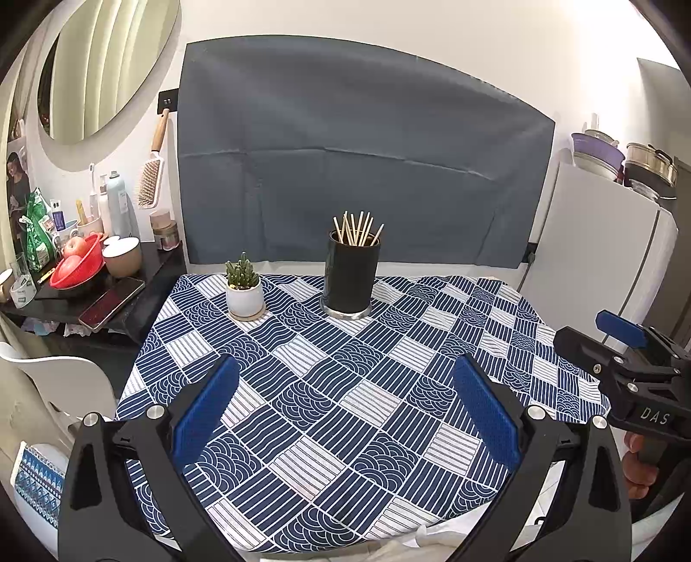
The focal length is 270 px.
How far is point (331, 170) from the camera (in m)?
0.620
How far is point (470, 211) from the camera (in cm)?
74.9
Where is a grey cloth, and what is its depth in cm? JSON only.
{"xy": [296, 131], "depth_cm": 55.5}
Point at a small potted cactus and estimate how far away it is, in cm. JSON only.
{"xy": [243, 291], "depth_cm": 47.4}
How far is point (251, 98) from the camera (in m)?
0.490
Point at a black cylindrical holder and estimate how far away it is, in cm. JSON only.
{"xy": [351, 266], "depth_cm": 50.6}
